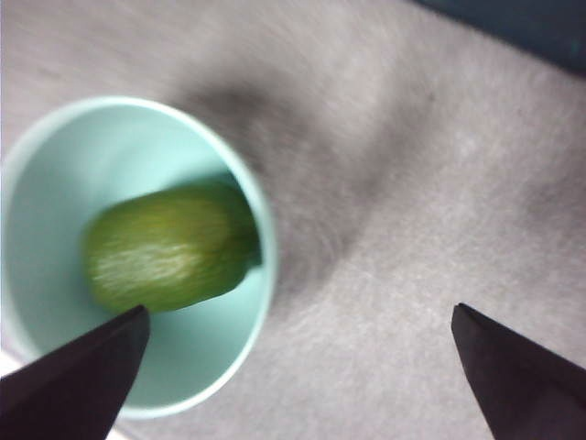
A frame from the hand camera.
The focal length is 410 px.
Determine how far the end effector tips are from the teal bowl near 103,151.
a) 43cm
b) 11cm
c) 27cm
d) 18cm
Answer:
b
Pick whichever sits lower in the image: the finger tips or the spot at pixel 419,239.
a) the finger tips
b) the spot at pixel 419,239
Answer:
a
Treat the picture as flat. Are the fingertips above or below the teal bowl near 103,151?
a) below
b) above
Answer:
a
